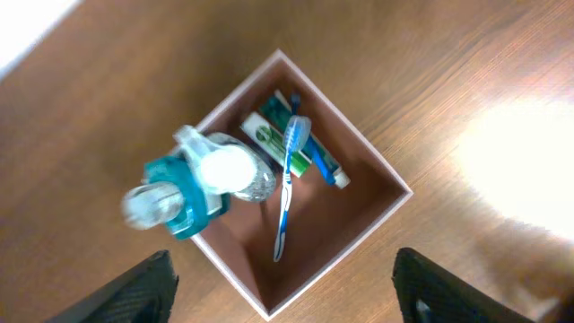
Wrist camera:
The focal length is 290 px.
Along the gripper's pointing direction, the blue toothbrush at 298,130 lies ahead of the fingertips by 22 centimeters.
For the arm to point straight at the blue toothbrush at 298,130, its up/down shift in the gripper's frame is 3 centimeters down.
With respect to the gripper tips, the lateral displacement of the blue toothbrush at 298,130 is 1 centimeter to the right.
